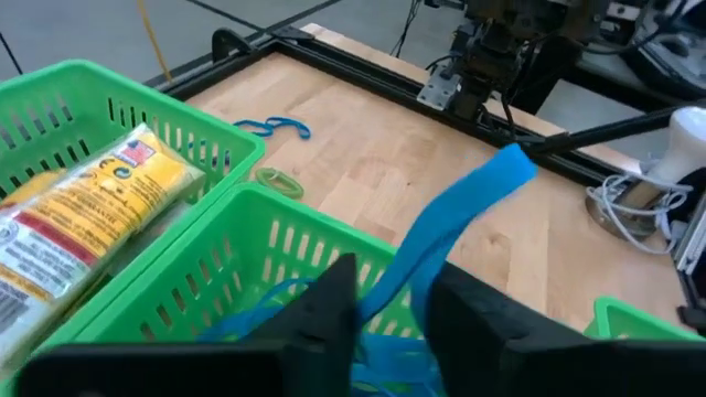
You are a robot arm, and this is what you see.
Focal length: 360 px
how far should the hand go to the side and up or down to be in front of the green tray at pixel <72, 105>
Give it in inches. 6.1 left, then 1.6 up
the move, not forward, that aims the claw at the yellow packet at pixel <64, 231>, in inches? 4.1 left, then 0.3 up
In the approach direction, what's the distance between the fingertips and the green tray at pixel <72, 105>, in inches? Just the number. 3.5
